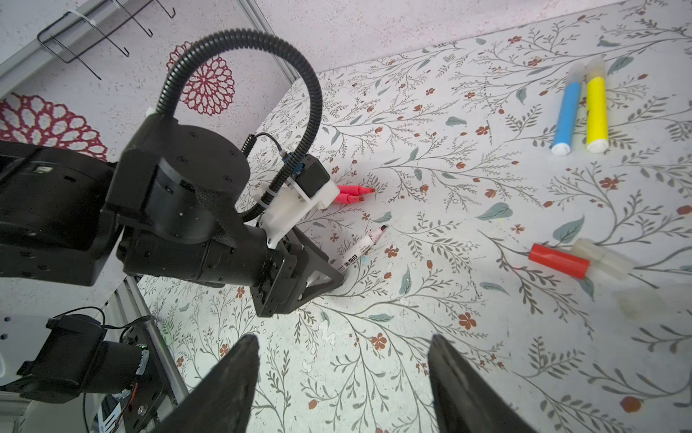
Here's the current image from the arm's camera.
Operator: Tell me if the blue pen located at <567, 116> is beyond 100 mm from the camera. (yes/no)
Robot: yes
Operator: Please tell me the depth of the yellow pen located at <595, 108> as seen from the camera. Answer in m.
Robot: 0.258 m.
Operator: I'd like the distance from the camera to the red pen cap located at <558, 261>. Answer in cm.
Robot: 20.5 cm from the camera.
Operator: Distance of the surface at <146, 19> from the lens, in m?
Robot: It's about 0.558 m away.
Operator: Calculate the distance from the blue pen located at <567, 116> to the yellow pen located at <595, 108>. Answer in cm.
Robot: It comes to 2.3 cm.
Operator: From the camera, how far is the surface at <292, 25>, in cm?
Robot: Around 69.6 cm.
